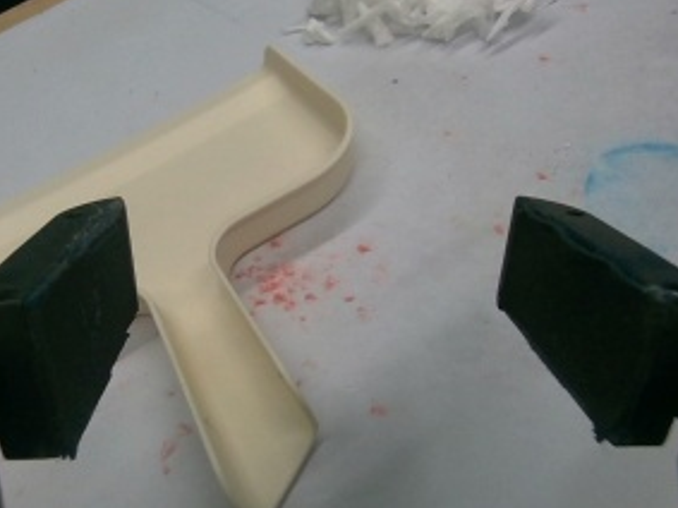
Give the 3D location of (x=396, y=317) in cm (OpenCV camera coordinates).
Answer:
(1.7, 2.0, 16.3)

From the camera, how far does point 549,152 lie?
0.652 feet

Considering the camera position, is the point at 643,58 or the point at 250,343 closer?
the point at 250,343

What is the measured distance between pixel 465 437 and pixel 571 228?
0.070m

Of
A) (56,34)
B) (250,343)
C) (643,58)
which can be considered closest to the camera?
(250,343)

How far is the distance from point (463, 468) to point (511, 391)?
25 millimetres

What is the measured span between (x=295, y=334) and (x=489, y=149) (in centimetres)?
10.4

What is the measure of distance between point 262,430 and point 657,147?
0.545ft

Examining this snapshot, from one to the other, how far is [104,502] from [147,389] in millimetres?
34

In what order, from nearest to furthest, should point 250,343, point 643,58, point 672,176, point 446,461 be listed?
point 446,461 < point 250,343 < point 672,176 < point 643,58

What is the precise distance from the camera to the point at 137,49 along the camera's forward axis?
30.2 cm

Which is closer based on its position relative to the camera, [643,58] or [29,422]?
[29,422]

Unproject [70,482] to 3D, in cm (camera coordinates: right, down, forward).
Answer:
(-7.8, 6.7, 14.3)

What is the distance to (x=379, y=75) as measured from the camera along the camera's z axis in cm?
24.6

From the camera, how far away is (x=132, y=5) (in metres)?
0.341

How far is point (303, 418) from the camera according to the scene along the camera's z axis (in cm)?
14.6

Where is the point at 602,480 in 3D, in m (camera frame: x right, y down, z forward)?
(0.062, 0.054, 0.128)

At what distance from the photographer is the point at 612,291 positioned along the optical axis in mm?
82

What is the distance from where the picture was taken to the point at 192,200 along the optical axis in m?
0.212

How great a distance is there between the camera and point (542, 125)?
8.21 inches

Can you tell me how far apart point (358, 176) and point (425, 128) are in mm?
37

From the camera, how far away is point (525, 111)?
215mm

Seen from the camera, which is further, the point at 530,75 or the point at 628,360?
the point at 530,75
